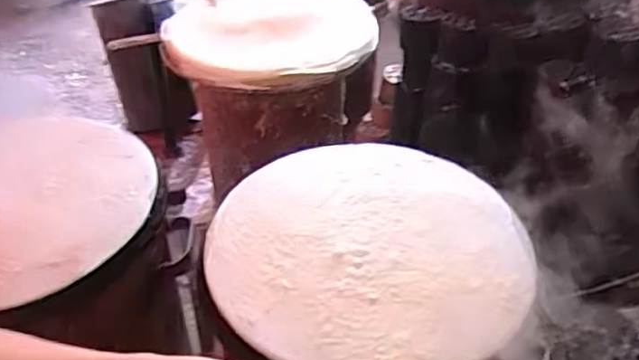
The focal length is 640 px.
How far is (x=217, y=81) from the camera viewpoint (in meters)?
1.049

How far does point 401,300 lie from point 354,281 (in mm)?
55

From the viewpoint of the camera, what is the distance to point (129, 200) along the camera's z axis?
32.34 inches

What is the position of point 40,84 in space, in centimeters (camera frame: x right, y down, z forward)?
(-118.6, -40.4, 262.0)

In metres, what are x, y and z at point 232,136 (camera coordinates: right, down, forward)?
(-0.160, -0.081, 1.157)

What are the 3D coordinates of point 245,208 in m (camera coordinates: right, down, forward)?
(-0.096, 0.036, 0.819)

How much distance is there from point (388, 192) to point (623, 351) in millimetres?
393

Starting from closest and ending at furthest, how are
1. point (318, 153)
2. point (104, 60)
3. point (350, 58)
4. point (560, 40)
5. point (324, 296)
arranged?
point (324, 296), point (318, 153), point (350, 58), point (560, 40), point (104, 60)

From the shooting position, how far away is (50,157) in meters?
0.884

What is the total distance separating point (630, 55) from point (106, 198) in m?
1.115

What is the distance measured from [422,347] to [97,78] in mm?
2257

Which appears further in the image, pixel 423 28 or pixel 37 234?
pixel 423 28

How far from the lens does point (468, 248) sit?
0.757 m

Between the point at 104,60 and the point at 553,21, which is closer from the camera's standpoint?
the point at 553,21

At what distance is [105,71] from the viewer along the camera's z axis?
8.461 ft

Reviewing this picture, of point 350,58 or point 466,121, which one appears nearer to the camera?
point 350,58

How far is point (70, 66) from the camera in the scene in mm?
2670

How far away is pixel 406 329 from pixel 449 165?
11.55 inches

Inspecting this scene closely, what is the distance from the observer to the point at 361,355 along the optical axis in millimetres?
655

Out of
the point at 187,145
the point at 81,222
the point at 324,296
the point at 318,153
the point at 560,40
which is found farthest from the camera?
the point at 187,145

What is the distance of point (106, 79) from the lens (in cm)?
256.5

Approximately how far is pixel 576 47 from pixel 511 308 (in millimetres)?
891

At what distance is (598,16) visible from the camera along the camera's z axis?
1.446m
